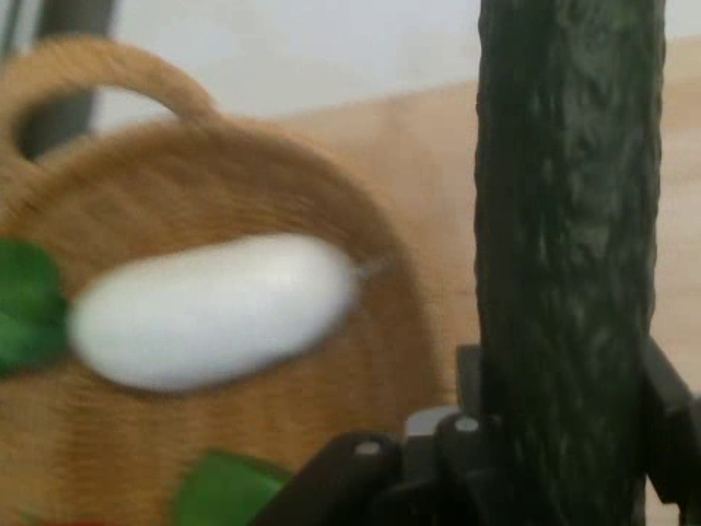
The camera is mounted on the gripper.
From where the picture was taken, the basket located at column 280, row 173 is about 39.7 centimetres away.
The image puts point column 304, row 227 at a depth of 41.0 centimetres.
The radish located at column 207, row 311 sits 37.7 centimetres from the camera.
The image puts point column 329, row 84 at a depth of 45.6 centimetres.
The cucumber located at column 572, row 217 is at a depth of 14.3 centimetres.
The actual distance between the radish located at column 207, row 311 and the cucumber located at column 572, row 217 is close to 25.4 centimetres.
In camera coordinates, point column 280, row 167 has a depth of 39.3 centimetres.
